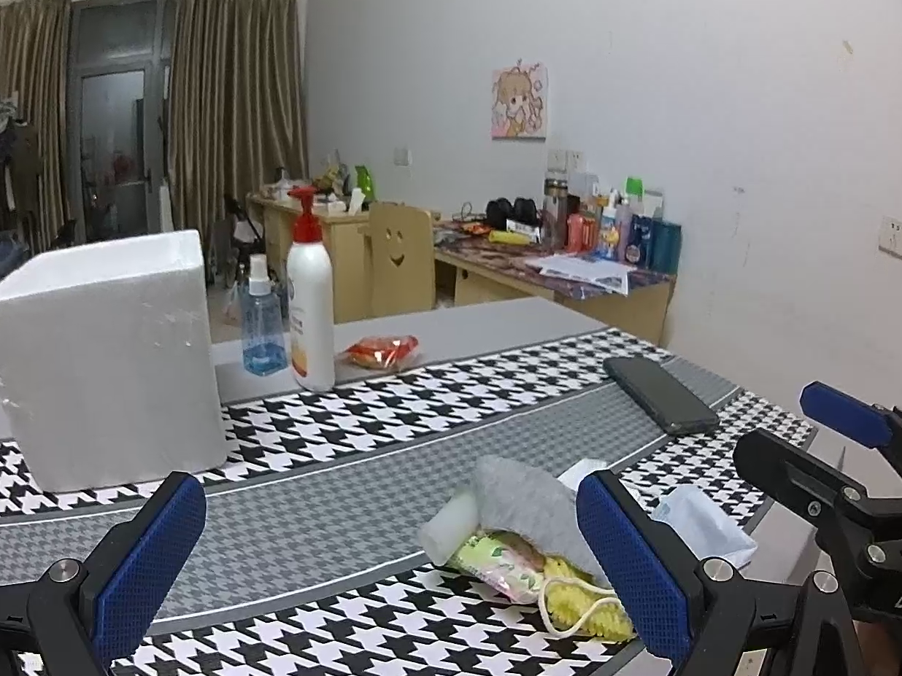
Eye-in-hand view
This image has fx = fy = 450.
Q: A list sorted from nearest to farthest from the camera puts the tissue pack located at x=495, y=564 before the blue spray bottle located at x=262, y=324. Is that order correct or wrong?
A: correct
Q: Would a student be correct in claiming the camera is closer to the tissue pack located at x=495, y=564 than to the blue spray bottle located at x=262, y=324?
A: yes
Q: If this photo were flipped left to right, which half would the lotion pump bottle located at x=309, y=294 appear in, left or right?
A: right
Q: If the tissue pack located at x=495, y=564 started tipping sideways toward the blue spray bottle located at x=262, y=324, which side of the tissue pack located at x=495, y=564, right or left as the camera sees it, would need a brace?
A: left
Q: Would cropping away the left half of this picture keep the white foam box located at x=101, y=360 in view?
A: no
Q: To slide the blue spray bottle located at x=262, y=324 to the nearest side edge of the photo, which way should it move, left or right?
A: left
